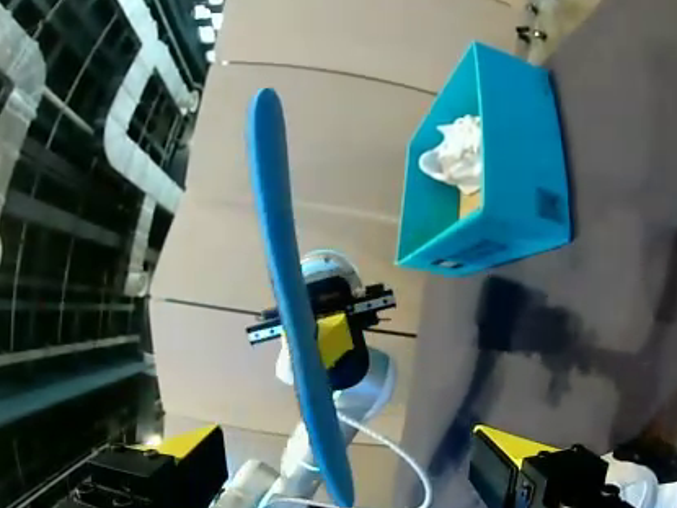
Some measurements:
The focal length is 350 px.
What's the camera depth reading for the spot at x=588, y=196 (m)? No need to be exact. Leave out the unit.
Answer: 0.3
Does the camera see the spot at x=552, y=330 at a greater distance than the spot at x=85, y=288?
Answer: no
Please determine how far apart the spot at x=149, y=142 and the spot at x=586, y=139 are. Use m. No need to be exact. Leave out the unit.
Answer: 6.1
